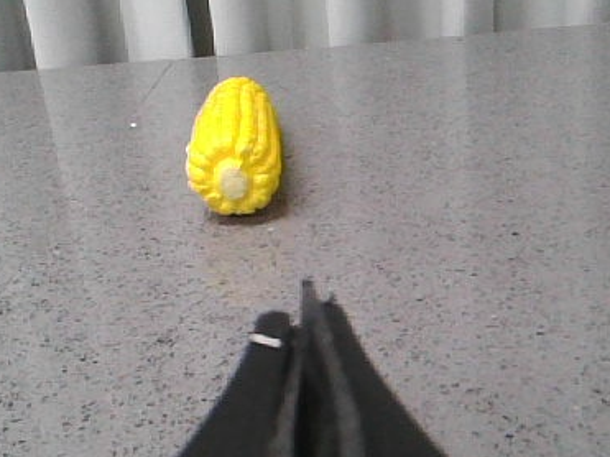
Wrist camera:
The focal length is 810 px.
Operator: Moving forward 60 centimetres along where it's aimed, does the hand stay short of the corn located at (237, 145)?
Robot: No.
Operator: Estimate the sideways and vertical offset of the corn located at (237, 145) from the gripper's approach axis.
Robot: The gripper should go 3.1 centimetres to the left and 7.0 centimetres down.
